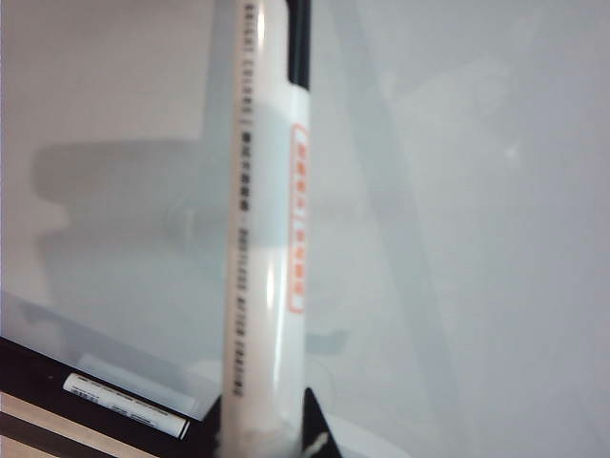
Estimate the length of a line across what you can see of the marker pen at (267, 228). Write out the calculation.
Actual size: about 1.4 cm
Endpoints: (229, 227), (305, 230)
Apparent size = sqrt((305 - 229)^2 + (230 - 227)^2) = 76 px
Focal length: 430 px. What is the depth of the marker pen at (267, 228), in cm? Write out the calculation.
Distance from the camera = focal length * actual size / apparent size = 430 * 1.4 / 76 = 7.9 cm
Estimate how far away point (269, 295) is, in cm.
7.7
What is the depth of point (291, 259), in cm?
8.0
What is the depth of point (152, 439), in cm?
36.3
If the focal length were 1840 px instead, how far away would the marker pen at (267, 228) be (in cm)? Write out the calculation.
Distance from the camera = focal length * actual size / apparent size = 1840 * 1.4 / 76 = 33.9 cm
